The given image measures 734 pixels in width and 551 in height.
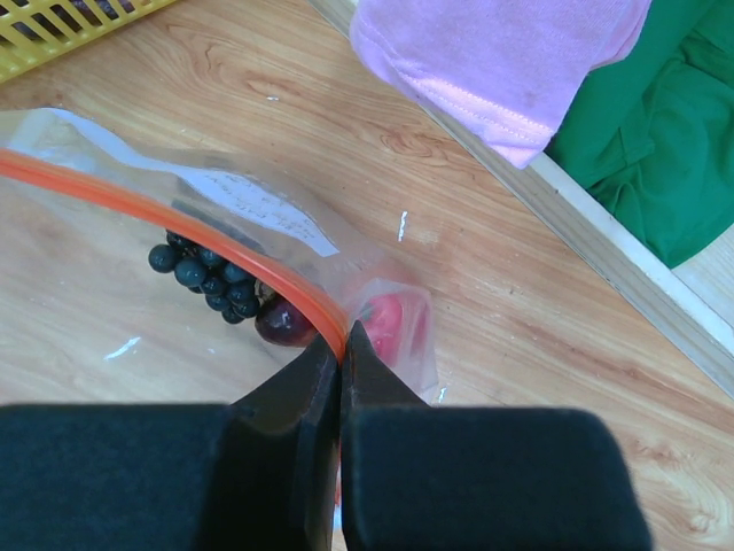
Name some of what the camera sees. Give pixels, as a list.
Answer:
- red zipper (173, 219)

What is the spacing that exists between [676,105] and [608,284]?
0.501ft

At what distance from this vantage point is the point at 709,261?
38.3cm

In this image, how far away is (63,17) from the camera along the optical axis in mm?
336

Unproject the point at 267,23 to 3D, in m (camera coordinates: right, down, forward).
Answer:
(-0.084, -0.219, 0.389)

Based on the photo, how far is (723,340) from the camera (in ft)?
1.078

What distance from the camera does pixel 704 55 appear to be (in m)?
0.364

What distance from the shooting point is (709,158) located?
36.9cm

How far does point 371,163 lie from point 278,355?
178 millimetres

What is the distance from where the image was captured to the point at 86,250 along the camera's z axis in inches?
14.30

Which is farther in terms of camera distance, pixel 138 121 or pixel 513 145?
pixel 138 121

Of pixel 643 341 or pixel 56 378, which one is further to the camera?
pixel 643 341

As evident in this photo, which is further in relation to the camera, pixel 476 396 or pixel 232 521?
pixel 476 396

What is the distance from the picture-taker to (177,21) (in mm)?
385

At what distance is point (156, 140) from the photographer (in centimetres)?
37.5

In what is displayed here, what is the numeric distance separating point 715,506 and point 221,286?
0.437 m

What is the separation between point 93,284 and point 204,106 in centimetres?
17.5

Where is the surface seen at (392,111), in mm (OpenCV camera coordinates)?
(25, -139, 387)
